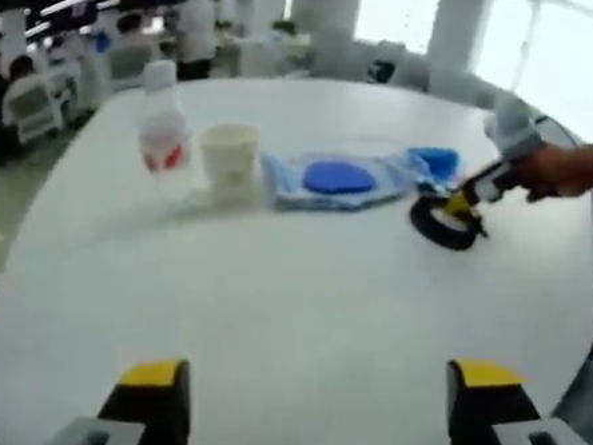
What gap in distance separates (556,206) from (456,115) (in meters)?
0.638

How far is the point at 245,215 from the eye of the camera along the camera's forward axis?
33.3 cm

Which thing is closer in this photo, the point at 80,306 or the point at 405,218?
the point at 80,306

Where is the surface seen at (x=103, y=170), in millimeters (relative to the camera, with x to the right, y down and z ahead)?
(-327, -95, 396)

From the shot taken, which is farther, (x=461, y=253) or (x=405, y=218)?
(x=405, y=218)

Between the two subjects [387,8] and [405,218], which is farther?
[387,8]

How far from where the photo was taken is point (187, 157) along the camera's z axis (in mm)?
289

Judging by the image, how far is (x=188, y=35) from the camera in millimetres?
2009

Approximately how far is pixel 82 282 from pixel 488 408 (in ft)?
1.086

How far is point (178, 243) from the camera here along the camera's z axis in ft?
0.941

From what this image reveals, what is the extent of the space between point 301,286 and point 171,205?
0.197 meters

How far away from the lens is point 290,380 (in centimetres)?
18.8

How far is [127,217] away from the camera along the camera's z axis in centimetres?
31.2

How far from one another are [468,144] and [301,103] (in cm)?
49.0

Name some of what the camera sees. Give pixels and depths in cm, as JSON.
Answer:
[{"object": "white cup", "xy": [229, 153], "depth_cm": 30.0}, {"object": "white round table", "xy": [303, 321], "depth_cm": 23.0}, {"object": "blue wipes bag", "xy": [434, 165], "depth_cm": 44.9}, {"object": "flat blue packet", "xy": [337, 178], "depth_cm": 39.4}, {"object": "plastic bottle", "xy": [160, 132], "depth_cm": 25.5}]

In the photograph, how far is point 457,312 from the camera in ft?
0.814

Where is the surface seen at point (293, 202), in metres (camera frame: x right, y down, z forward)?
(-0.004, -0.025, 0.359)

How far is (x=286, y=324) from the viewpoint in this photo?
227 millimetres
